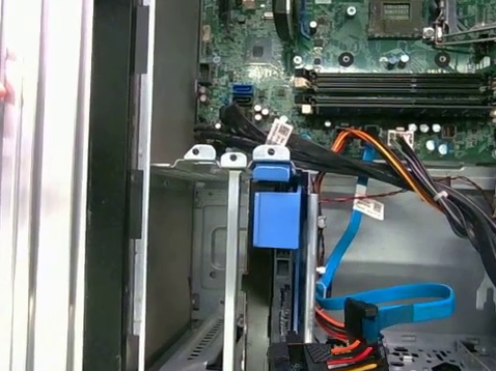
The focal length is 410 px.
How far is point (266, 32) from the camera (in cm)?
33.9
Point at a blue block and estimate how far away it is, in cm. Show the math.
Pixel: (276, 223)
Edge pixels: (277, 192), (277, 248)
Size in the image = 248 − 192 = 56 px
True size ≈ 2.6 cm
Depth = focal length × true size ÷ size in the image = 410 × 2.6 ÷ 56 = 19.0 cm
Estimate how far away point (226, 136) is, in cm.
29.0
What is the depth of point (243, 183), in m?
0.205
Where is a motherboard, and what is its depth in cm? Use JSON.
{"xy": [320, 39], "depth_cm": 33.4}
